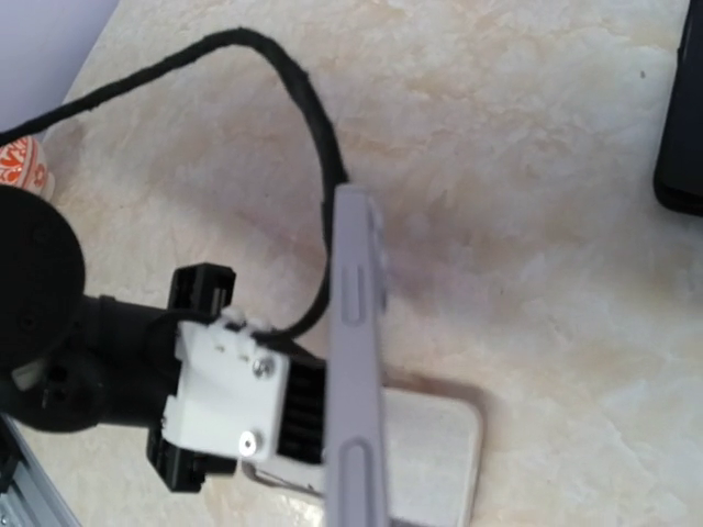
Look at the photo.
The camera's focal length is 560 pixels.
Operator: For the spot at (130, 23) and the spot at (546, 150), how much farther from the camera is the first in cm?
Robot: 32.8
Operator: How much distance separates the camera from the spot at (237, 68) in cm?
Robot: 48.1
Operator: Could you estimate how far the spot at (603, 157) is from the camera in cm?
Robot: 28.7
